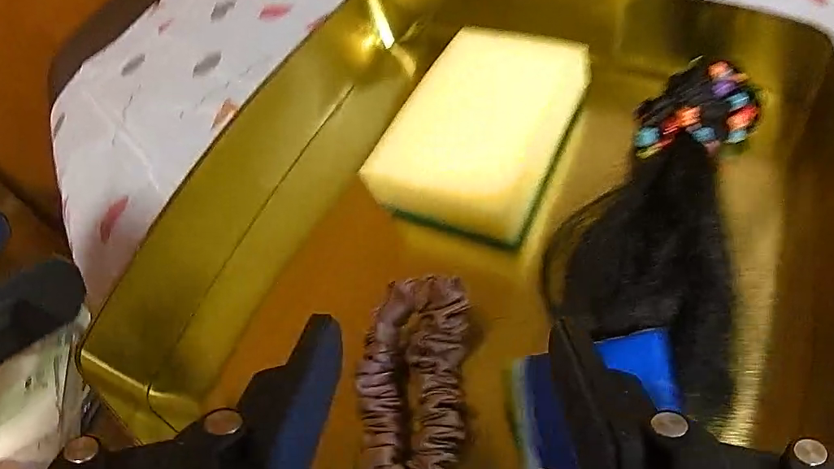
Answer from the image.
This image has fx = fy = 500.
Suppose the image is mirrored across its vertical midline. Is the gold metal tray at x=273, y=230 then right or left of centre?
right
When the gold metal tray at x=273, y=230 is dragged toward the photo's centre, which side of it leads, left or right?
right
